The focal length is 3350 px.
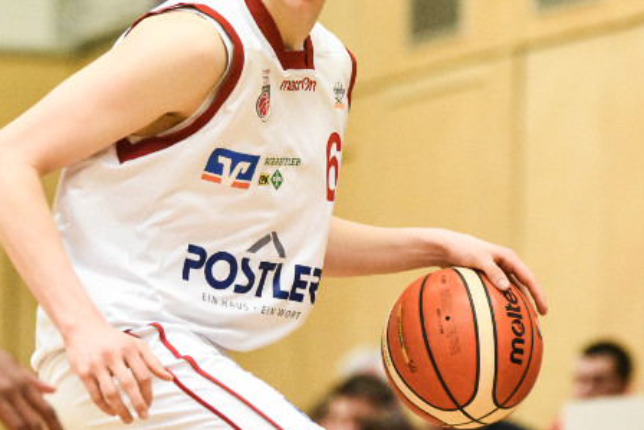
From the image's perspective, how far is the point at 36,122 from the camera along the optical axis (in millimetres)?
5989

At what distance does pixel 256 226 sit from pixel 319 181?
30 cm

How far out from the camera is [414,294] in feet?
23.9

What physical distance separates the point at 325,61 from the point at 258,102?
0.52m

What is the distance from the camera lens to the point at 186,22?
6323 millimetres

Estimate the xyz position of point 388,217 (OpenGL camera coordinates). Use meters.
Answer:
(0.40, -0.02, -20.23)

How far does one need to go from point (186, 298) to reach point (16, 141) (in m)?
0.60

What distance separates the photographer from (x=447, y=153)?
19.5m

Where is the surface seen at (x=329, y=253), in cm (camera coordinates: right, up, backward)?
(2, -9, -737)

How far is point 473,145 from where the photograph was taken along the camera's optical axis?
19.1 meters

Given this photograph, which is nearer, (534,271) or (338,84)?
(338,84)

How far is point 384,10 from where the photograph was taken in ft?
68.0

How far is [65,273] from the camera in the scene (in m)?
5.83

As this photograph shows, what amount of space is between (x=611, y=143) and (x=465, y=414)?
10142mm

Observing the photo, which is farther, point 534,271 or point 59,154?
point 534,271

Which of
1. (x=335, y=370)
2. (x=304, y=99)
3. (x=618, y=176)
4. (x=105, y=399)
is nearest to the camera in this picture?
(x=105, y=399)

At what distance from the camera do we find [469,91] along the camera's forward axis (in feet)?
63.3

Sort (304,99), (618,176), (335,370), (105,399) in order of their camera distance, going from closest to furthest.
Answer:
(105,399)
(304,99)
(618,176)
(335,370)

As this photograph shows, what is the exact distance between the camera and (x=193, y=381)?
20.2 ft

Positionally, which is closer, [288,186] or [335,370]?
[288,186]

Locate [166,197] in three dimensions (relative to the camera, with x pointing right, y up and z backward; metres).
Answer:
(-0.30, 0.03, -6.39)

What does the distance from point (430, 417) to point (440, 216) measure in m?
12.1

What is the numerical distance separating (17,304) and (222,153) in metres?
21.3
